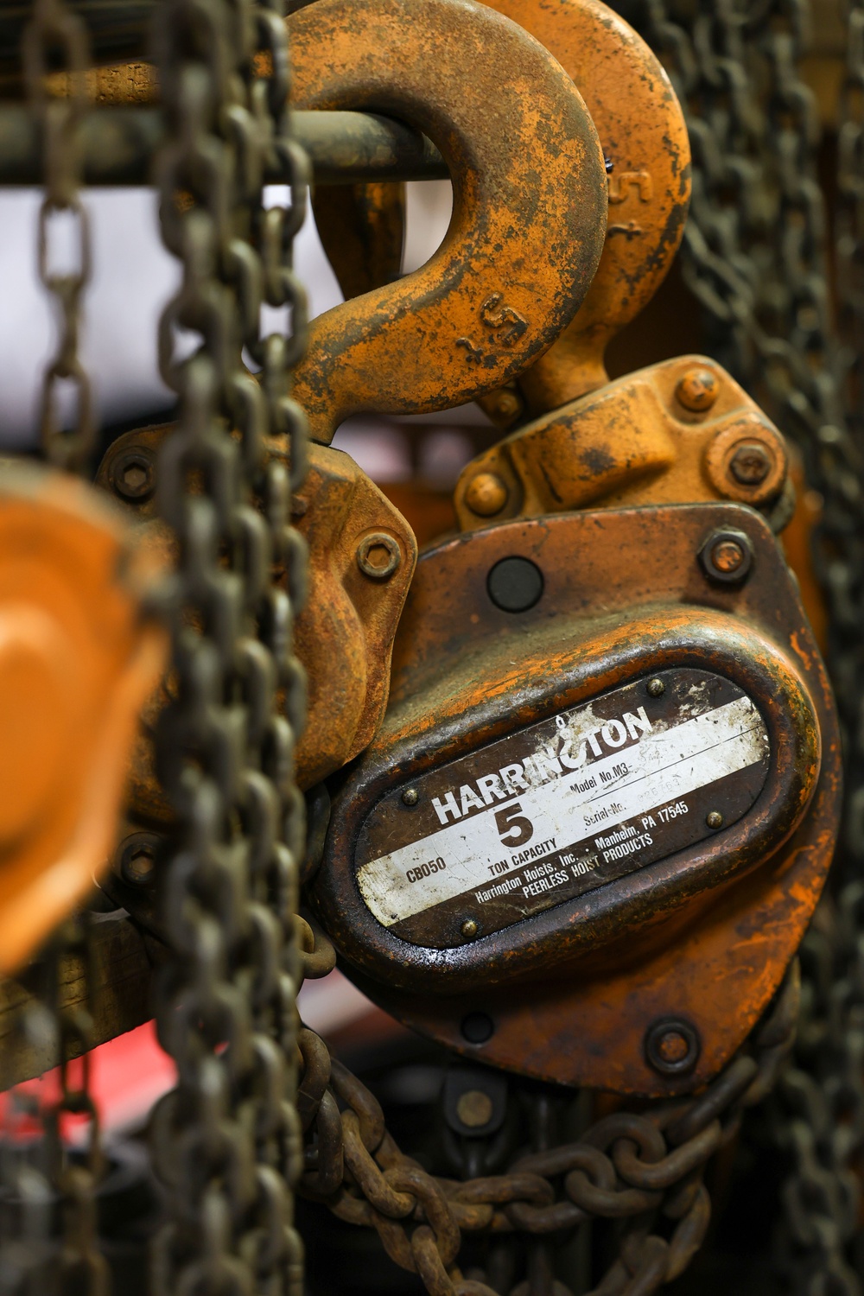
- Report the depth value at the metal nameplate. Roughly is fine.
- About 607 mm.
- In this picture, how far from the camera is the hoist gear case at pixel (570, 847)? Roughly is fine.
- About 607 mm.
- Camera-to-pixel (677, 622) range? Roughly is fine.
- About 615 mm.
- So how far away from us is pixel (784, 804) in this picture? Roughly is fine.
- About 610 mm.
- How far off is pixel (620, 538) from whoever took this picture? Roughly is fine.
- About 644 mm.
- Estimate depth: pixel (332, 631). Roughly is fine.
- About 579 mm.
